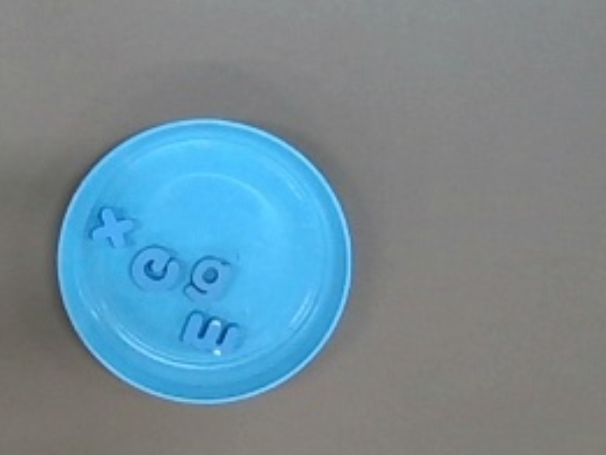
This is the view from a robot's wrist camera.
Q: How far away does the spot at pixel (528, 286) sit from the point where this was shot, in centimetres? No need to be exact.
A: 66 centimetres
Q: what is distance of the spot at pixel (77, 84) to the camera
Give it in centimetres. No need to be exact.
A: 59 centimetres
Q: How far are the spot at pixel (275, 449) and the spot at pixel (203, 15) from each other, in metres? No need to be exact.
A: 0.31 metres
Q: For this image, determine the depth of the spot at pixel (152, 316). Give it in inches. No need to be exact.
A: 25 inches
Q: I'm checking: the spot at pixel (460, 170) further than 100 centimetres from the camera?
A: no
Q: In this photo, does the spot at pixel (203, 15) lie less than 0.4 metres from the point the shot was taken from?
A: no
